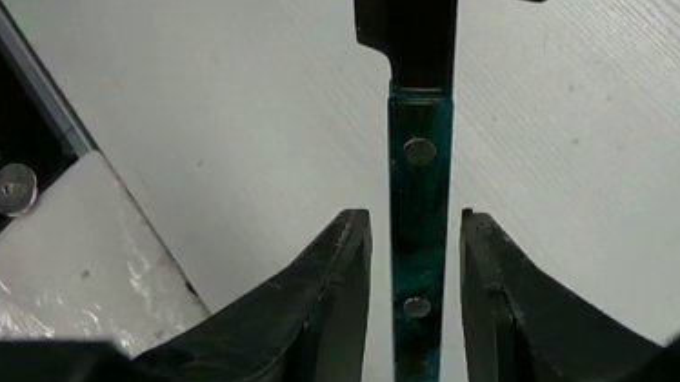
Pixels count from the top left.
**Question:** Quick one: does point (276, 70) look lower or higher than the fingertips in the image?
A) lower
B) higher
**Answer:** B

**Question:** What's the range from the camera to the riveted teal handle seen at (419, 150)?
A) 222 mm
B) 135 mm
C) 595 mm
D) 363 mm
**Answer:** B

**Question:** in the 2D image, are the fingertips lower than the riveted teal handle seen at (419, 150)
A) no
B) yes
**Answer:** B

